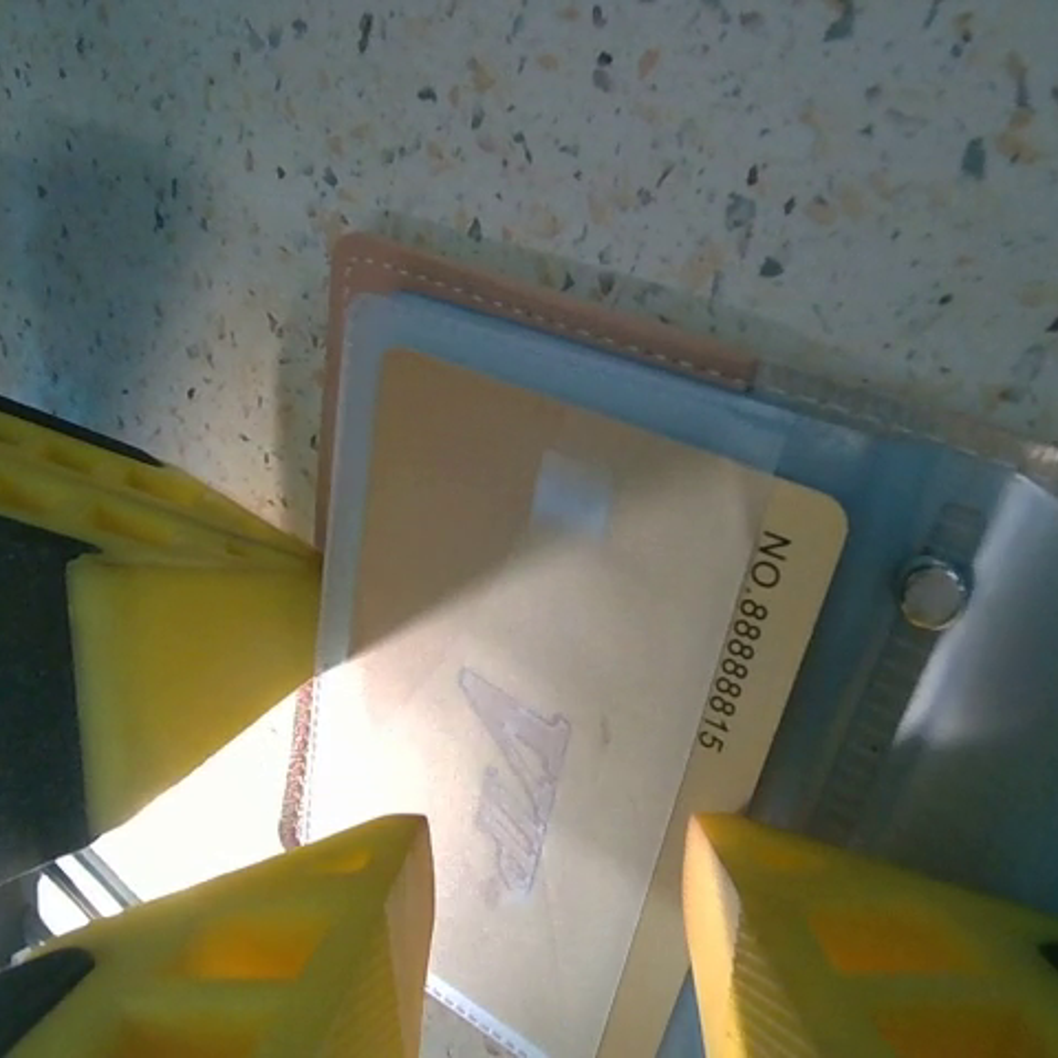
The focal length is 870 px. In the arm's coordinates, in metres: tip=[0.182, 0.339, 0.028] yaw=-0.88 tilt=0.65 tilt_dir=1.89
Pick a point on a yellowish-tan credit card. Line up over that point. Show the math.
Yellowish-tan credit card: at (543, 640)
Going straight down, the gripper lands at: (604, 819)
Gap right in the picture ≈ -0.008 m
Gap up in the picture ≈ 0.020 m
Picture right, in the arm's axes = (cos(yaw), sin(yaw)) = (cos(-0.88), sin(-0.88)) = (0.637, -0.771)
Picture up, in the arm's axes = (-sin(yaw), cos(yaw)) = (0.771, 0.637)
Move = gap right * picture right + gap up * picture up = -0.008 * (0.637, -0.771) + 0.020 * (0.771, 0.637) = (0.010, 0.019) m
Goal = tip + move = (0.182, 0.339) + (0.010, 0.019) = (0.192, 0.358) m
Distance to move = sqrt(0.010^2 + 0.019^2) = 0.021 m
Already lined up (within 0.02 m)? 0.021 >= 0.02, so no
